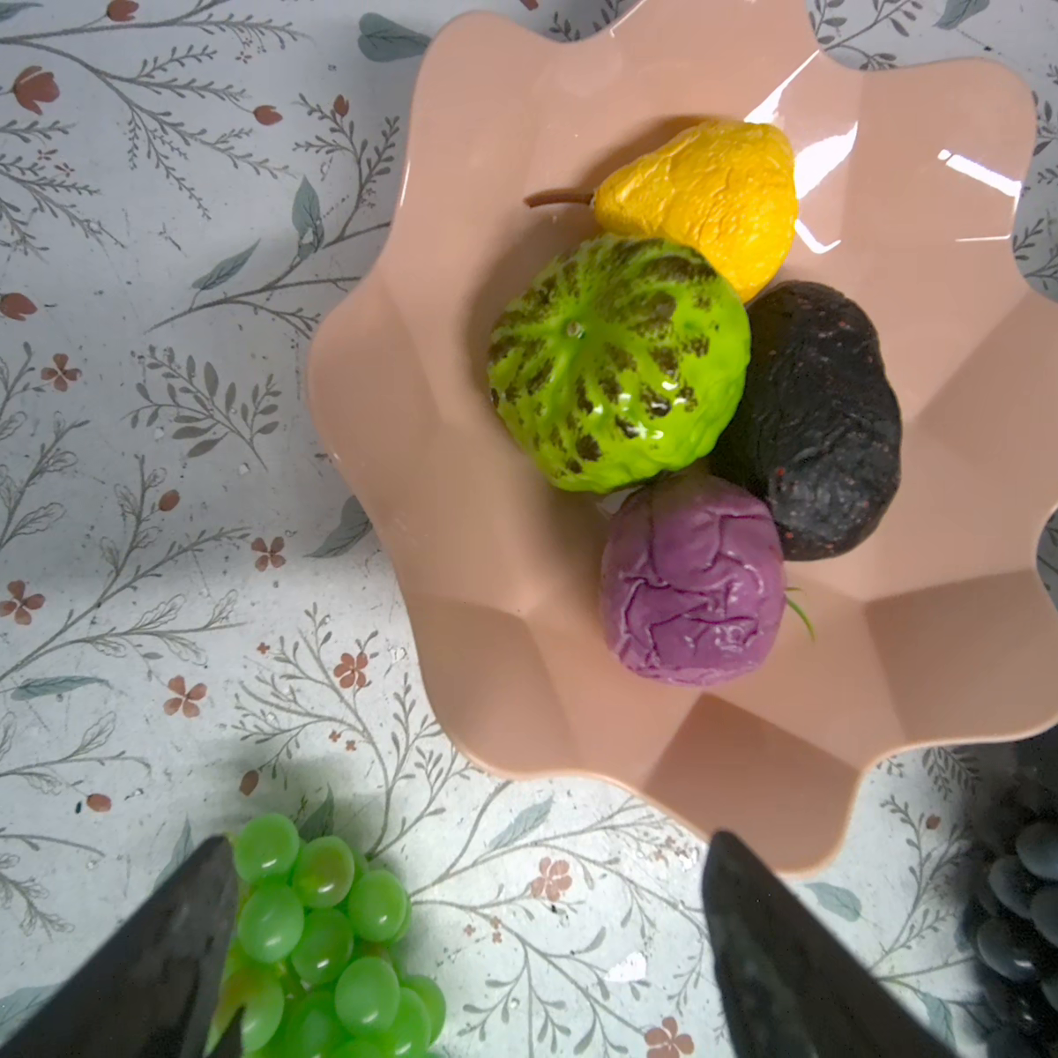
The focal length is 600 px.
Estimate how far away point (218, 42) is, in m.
0.222
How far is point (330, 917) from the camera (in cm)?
17.9
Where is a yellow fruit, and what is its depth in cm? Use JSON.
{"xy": [699, 202], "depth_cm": 17.8}
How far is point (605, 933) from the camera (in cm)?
22.3
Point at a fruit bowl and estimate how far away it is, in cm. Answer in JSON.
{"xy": [975, 513], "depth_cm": 20.6}
